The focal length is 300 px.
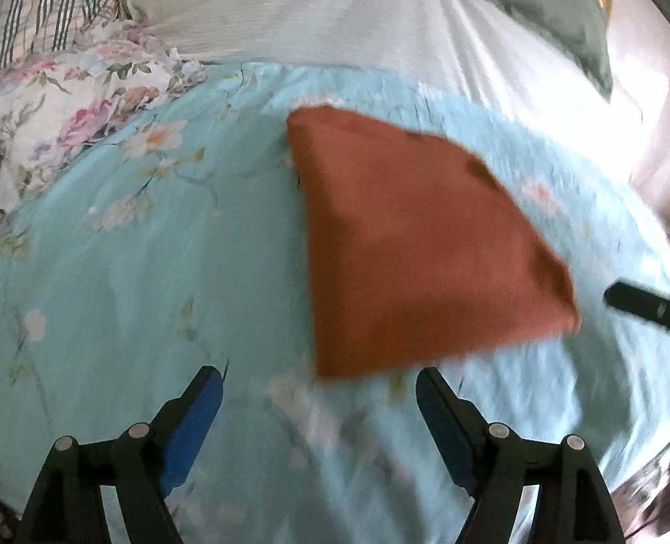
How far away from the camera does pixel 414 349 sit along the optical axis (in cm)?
16.5

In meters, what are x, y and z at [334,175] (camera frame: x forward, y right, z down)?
(0.233, 0.000, -0.079)

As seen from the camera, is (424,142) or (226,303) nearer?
(226,303)

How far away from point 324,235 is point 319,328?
64mm

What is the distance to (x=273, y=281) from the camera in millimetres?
207

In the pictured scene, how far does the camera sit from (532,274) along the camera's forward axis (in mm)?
218

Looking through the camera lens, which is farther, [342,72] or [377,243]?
[342,72]

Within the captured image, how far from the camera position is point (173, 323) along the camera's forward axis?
173 mm

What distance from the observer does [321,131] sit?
0.289m

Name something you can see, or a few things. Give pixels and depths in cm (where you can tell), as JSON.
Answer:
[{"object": "light blue floral sheet", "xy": [133, 304], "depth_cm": 17.5}, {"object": "green pillow", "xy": [554, 12]}, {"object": "rust-orange garment", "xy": [415, 252], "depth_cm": 19.9}, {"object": "pink floral cloth", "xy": [76, 112]}]

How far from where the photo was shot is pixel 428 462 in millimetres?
138

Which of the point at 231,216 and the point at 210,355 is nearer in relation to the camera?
the point at 210,355

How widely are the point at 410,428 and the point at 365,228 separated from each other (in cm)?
13.2

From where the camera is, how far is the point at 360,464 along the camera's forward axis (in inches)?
5.30

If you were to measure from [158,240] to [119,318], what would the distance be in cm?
7.7

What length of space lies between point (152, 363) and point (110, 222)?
160 mm

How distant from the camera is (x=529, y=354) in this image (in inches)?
8.00

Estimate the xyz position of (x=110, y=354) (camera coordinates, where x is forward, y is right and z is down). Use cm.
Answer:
(14.8, -14.8, 5.2)
